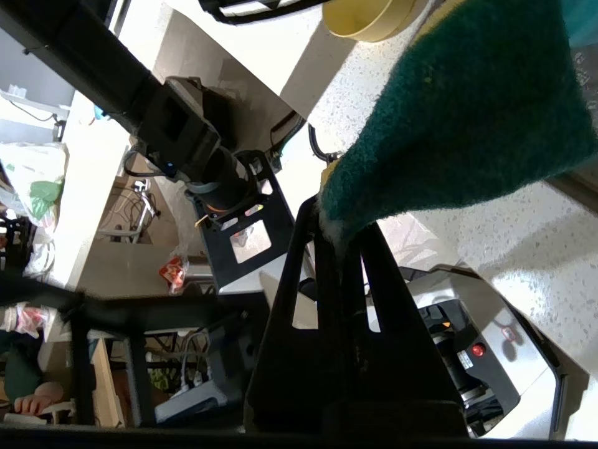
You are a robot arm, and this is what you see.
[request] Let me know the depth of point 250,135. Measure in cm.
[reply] I'd estimate 214.3cm.
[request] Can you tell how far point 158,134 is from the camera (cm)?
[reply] Point 158,134 sits about 48.7cm away.
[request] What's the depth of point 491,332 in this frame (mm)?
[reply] 1007mm or so.
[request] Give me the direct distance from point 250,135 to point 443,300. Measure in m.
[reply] Around 1.411m, point to point.
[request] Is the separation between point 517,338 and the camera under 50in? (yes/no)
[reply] yes
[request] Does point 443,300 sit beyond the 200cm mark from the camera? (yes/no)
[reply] no
